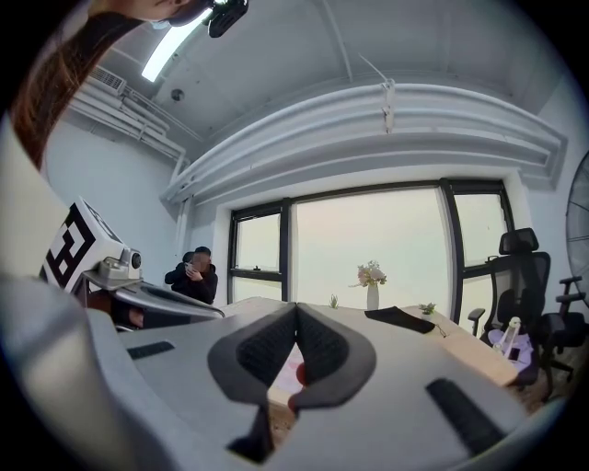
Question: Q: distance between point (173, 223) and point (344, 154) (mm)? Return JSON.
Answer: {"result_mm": 2733}

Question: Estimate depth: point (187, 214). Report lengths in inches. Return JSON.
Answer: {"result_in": 75.5}

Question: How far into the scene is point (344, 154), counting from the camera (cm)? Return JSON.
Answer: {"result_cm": 111.8}

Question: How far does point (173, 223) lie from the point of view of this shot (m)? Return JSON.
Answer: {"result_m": 1.923}

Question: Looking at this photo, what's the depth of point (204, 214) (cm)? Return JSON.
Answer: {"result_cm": 192.1}

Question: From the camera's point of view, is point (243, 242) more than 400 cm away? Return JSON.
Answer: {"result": false}

